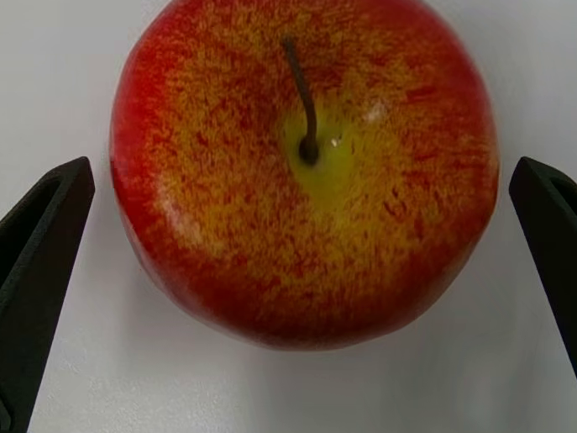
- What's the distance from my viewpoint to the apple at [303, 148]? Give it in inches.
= 4.2
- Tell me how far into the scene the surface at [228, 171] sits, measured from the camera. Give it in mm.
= 101
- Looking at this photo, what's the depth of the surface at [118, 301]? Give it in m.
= 0.153
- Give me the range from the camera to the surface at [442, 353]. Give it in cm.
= 16.5
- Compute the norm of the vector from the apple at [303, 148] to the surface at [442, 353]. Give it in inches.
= 3.6
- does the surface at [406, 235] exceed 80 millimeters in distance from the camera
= Yes
